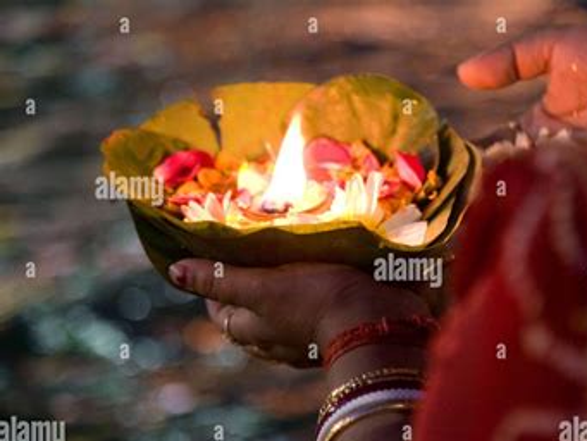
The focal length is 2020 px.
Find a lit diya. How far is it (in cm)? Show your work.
Location: (295, 174)
Opposite edges: (112, 178), (477, 167)
Size in the image = sqrt((477 - 112)^2 + (178 - 167)^2) = 365 px
True size: about 22.5 cm
Distance = focal length * true size / size in the image = 2020 * 22.5 / 365 = 124.5 cm
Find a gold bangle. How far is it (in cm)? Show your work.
Location: (365, 381)
Opposite edges: (317, 414), (419, 369)
Size in the image = sqrt((419 - 317)^2 + (414 - 369)^2) = 111 px
True size: about 5.5 cm
Distance = focal length * true size / size in the image = 2020 * 5.5 / 111 = 100.1 cm
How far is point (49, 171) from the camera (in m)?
1.508
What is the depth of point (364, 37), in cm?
149.7
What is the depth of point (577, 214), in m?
0.721
